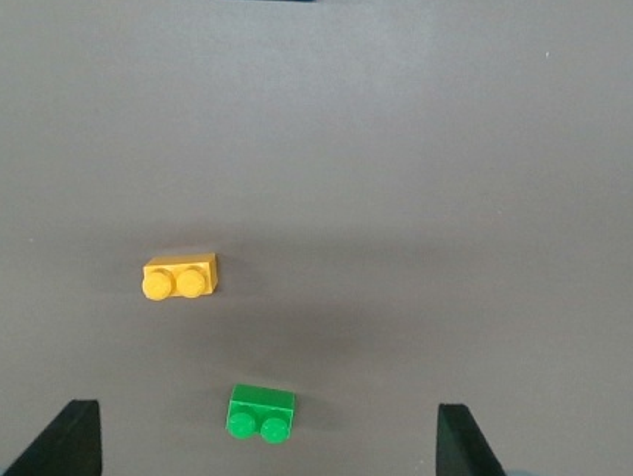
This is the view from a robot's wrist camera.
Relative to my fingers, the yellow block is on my left.
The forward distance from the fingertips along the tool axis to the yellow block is 0.359 metres.
